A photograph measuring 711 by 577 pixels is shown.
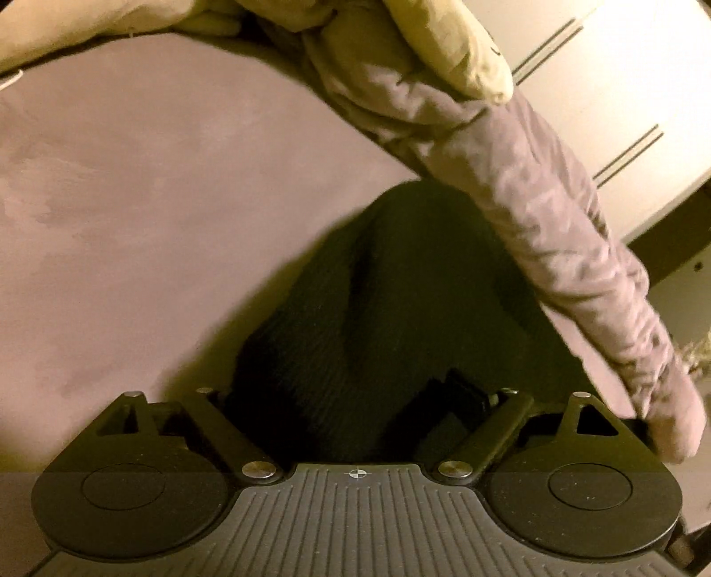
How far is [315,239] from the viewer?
0.22 meters

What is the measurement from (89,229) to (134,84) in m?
0.16

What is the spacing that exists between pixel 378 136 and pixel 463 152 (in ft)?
0.35

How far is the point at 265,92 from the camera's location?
287 millimetres

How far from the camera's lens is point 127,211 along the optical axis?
0.459 ft

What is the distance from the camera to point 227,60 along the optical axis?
0.28 meters

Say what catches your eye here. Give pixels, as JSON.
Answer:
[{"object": "garment", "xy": [378, 302]}]

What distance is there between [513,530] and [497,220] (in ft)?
1.38

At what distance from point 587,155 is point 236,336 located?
7.079 ft

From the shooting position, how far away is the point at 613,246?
2.368ft

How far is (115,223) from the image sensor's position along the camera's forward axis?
132 mm

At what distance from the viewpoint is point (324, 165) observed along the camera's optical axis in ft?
0.90

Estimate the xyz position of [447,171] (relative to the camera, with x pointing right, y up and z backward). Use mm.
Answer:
(114, 152, -388)

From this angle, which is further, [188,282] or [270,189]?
[270,189]

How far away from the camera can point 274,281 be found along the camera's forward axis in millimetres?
180

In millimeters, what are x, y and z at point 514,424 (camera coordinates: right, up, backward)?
(41, -35, -75)

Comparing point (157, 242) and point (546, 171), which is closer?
point (157, 242)

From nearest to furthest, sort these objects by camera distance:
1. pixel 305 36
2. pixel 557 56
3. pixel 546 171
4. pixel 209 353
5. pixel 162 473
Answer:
pixel 162 473 → pixel 209 353 → pixel 305 36 → pixel 546 171 → pixel 557 56
